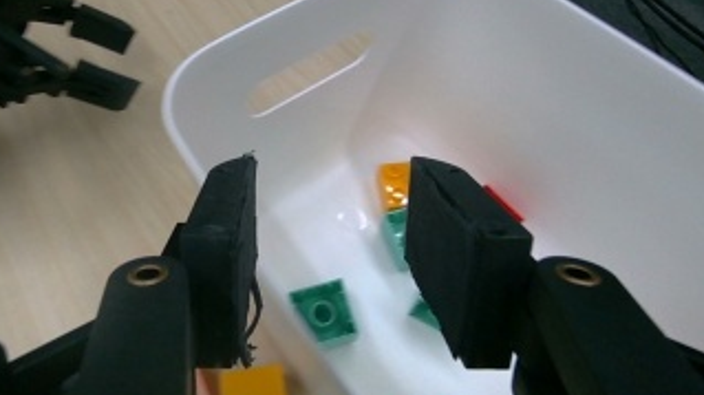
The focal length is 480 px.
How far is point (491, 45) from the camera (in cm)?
25.8
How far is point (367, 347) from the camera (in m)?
0.272
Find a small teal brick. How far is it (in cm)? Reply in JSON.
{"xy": [321, 305], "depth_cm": 26.8}
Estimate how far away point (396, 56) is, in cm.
29.1
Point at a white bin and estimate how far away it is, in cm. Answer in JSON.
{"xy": [495, 84], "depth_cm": 26.8}
